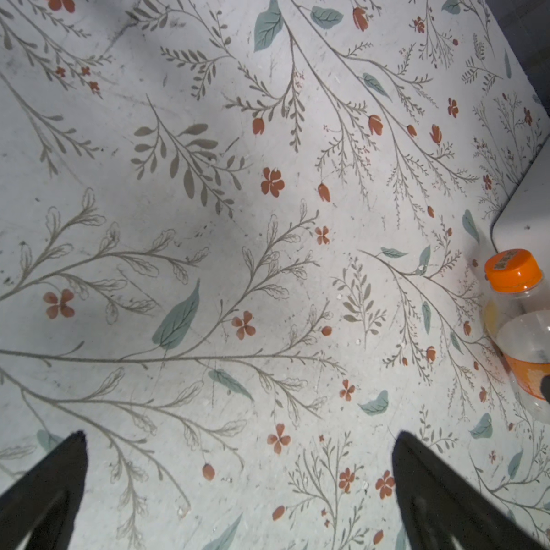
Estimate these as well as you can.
1. To grab the orange-capped bottle at (538, 321), do I steer left or right?
The orange-capped bottle at (538, 321)? right.
2. How much farther forward along the gripper's pointing direction is the orange-capped bottle at (538, 321) than the fingertips, in inches?
About 5.1 in, forward only.
